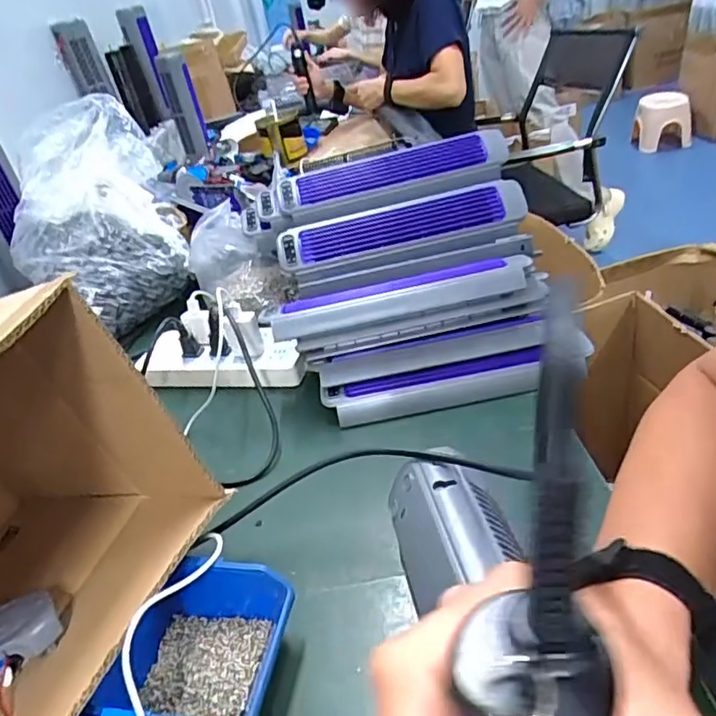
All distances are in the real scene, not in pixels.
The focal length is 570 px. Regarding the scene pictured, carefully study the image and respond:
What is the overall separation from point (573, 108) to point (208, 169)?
1782 millimetres

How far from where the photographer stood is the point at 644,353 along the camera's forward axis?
1138mm

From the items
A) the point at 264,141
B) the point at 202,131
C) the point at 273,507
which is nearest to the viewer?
the point at 273,507

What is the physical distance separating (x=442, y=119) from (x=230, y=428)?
116.5cm

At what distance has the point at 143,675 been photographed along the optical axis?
0.428 metres

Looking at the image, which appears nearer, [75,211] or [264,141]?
[75,211]

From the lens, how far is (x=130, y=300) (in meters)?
0.877

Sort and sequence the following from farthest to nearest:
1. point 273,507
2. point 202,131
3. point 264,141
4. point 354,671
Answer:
point 202,131 > point 264,141 > point 273,507 > point 354,671

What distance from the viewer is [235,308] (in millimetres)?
702

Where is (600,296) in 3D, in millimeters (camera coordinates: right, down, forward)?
(495, -125, 1165)

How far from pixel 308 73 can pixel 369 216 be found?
45.99 inches

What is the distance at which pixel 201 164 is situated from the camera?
1597 mm

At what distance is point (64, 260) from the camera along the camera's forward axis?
86.3 cm

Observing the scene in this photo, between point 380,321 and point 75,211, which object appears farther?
point 75,211

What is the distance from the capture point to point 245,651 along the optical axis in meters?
0.423

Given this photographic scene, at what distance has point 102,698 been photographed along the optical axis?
0.354 meters

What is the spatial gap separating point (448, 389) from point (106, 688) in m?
0.414

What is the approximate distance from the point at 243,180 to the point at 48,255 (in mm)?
666

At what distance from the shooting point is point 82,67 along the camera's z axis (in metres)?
1.520

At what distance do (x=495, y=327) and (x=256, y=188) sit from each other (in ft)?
2.997

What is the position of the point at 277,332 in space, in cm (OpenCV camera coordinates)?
(-8.8, -2.8, 62.4)

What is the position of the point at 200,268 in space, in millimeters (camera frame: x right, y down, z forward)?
(-245, -139, 887)
